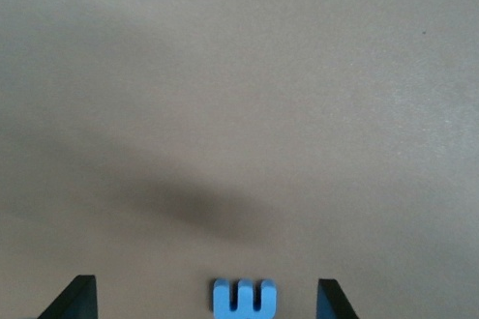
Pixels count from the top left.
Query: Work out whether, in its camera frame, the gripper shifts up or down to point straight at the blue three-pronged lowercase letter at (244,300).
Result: Down
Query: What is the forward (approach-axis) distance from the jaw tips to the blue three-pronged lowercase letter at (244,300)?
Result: Around 52 mm
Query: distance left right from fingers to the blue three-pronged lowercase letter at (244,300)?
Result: Right by 18 mm
